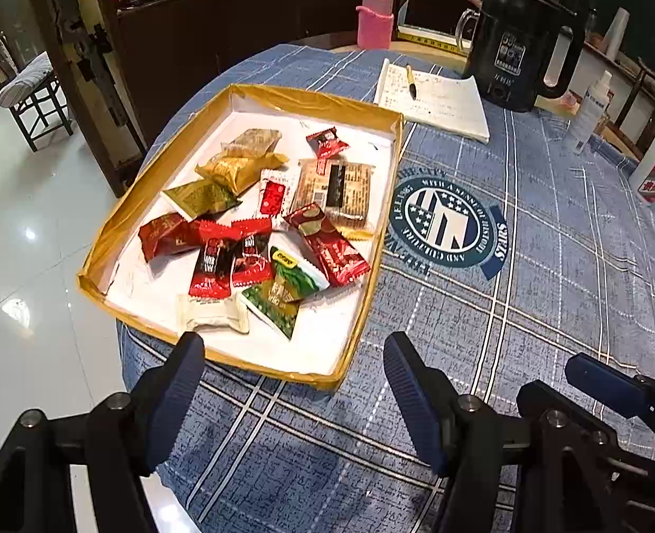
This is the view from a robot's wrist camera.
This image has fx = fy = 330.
Q1. how about the shallow yellow-rimmed tray at column 380, row 245, is it farther than 0.16 m from the camera
A. No
B. Yes
A1. B

Q2. How far from the green packet at column 275, row 300 is the white packet at column 214, row 313?
A. 0.096 m
B. 0.023 m
C. 0.047 m
A2. C

Q3. Tell which is farther away: the brown bar at column 337, row 186 or the white packet at column 214, row 313.
A. the white packet
B. the brown bar
A3. B

Q4. I'm wondering how far the spot at pixel column 253, row 129 is from the brown bar at column 337, row 186.
A. 0.353 m
B. 0.133 m
C. 0.217 m
A4. B

Q5. whats closer to the camera the green packet at column 275, row 300 or the spot at pixel column 165, row 208
A. the green packet at column 275, row 300
B. the spot at pixel column 165, row 208
A5. A

Q6. Distance from the black kettle at column 522, row 48 to the shallow yellow-rimmed tray at column 380, row 245?
A. 0.469 m
B. 0.227 m
A6. A

Q7. distance camera the black kettle at column 522, row 48
A. 0.376 m
B. 0.556 m
A7. A

Q8. At what distance from the camera does the pen at column 411, row 82 appear?
A. 0.219 m
B. 0.463 m
A8. B

